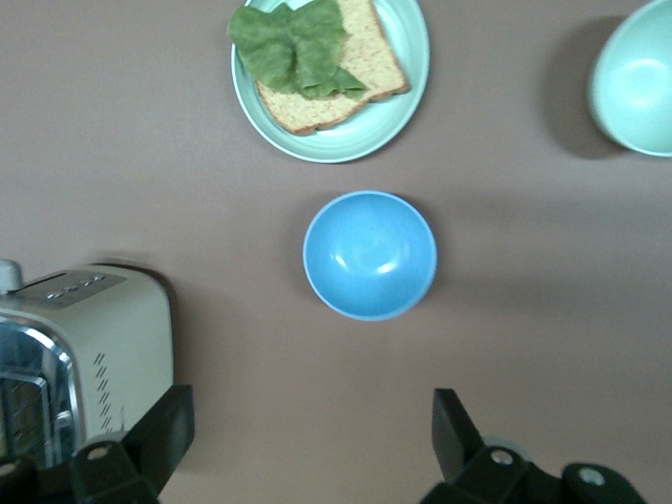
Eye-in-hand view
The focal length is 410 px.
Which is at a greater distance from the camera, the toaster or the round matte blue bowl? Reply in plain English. The round matte blue bowl, I'd say.
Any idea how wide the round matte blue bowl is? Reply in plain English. roughly 13.8 cm
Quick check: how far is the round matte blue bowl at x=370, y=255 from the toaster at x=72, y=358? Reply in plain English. Around 29.8 cm.
